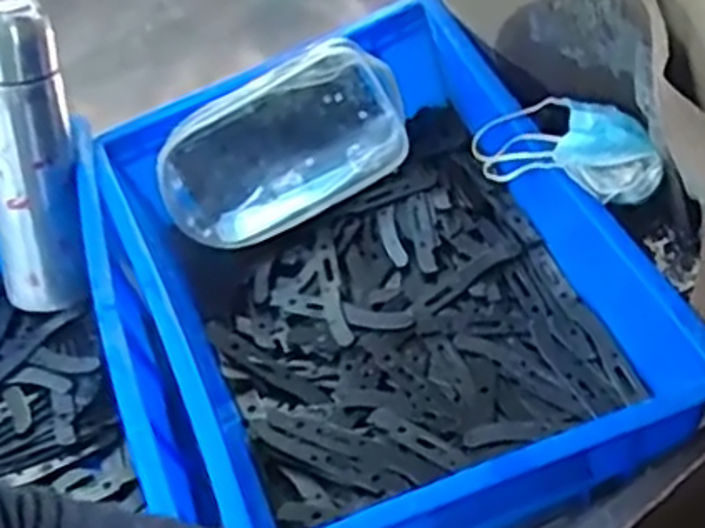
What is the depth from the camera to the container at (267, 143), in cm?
74.7
